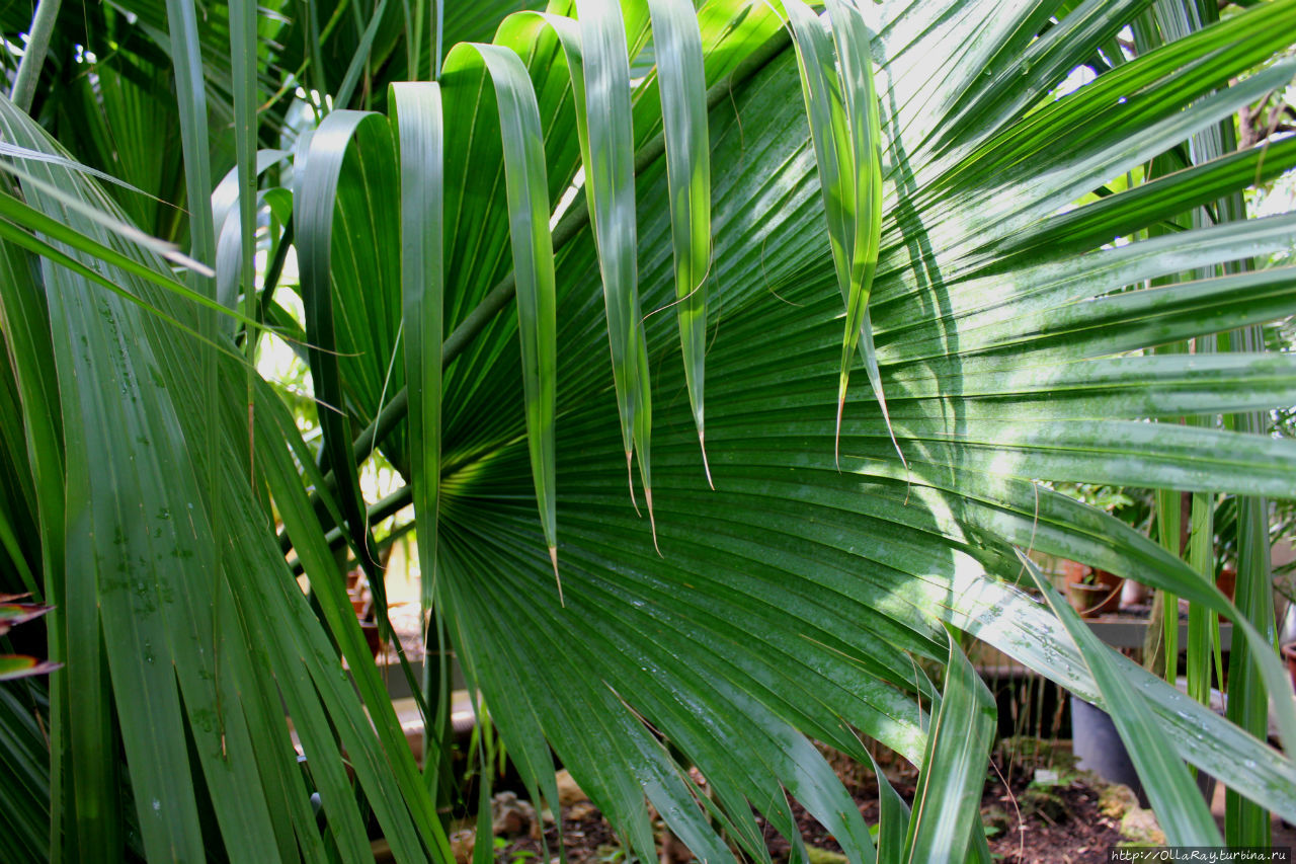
The width of the palm leaf stem near [560, 240] is two centimetres.
From where the picture was taken, the palm leaf stem near [560, 240] is about eighty-three centimetres away.
